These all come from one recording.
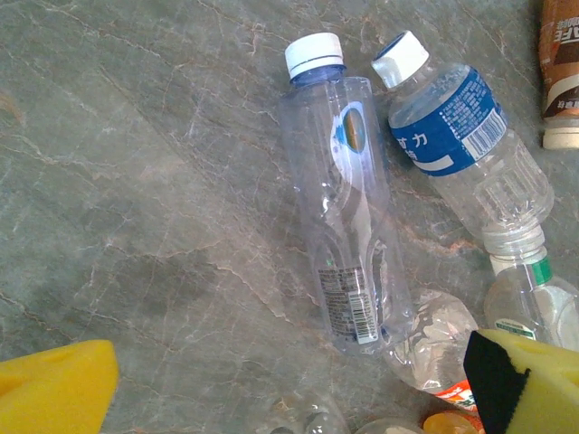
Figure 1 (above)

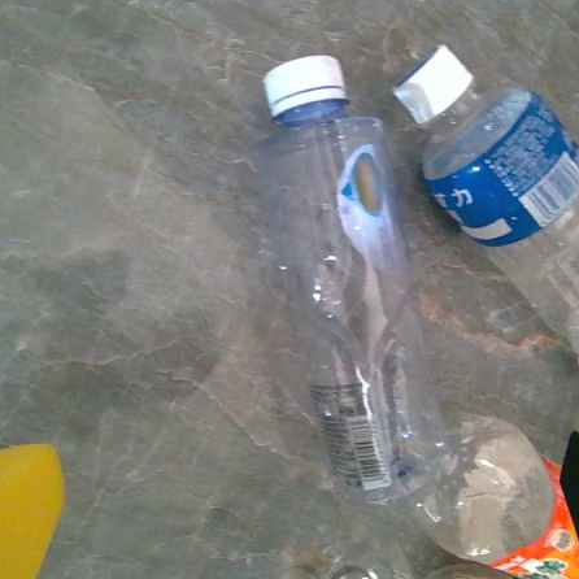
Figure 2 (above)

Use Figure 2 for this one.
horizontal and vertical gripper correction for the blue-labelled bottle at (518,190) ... Right by 0.090m, up by 0.006m.
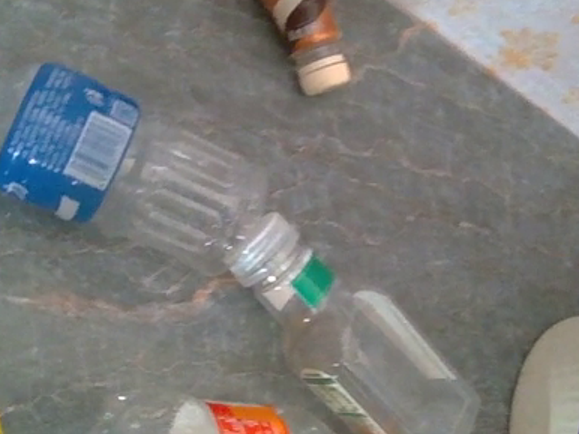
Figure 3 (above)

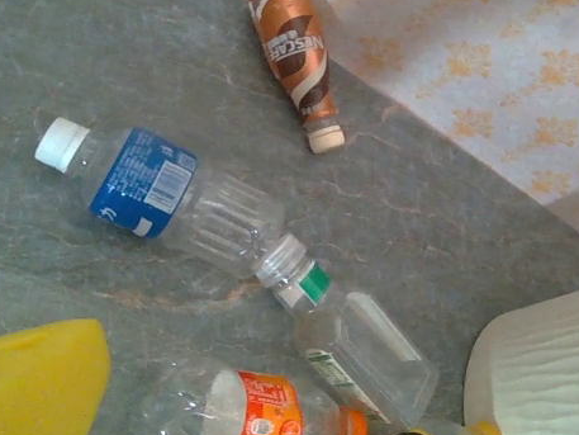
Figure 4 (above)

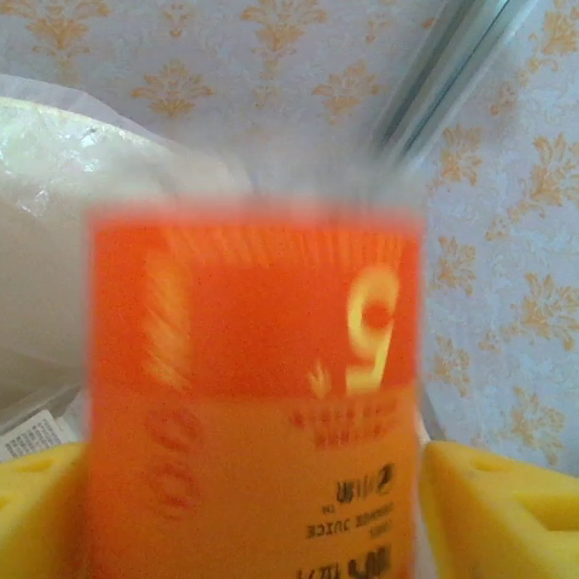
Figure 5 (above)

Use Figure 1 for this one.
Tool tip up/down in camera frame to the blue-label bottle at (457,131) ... Up.
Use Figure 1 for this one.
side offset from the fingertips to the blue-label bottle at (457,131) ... Right by 0.102m.
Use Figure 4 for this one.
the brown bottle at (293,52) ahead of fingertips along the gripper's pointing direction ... 0.372m.
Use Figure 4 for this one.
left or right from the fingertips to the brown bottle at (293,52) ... Left.
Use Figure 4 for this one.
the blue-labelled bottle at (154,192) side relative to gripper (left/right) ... Left.
